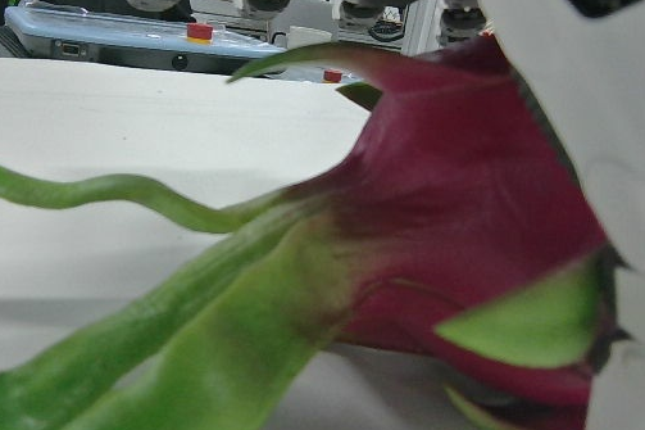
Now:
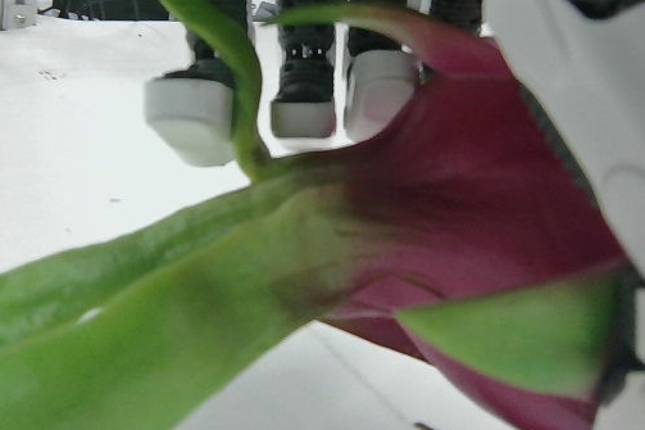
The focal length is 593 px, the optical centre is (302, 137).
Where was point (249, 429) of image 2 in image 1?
out of view
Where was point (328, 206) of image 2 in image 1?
moved
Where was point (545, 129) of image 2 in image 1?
on the gripper
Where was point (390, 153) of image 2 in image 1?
moved
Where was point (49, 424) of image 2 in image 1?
out of view
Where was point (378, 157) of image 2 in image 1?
moved
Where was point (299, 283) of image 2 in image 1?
moved
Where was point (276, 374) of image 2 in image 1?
out of view
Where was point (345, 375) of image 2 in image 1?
out of view
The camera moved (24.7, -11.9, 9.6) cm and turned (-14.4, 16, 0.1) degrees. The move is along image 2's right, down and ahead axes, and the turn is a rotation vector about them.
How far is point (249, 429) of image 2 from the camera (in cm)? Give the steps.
Match in image 1: out of view, so can't triangulate
Depth by eye ≈ 26.6 cm
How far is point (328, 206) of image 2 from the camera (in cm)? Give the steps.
Match in image 1: it moved, so can't triangulate
Depth by eye ≈ 12.3 cm
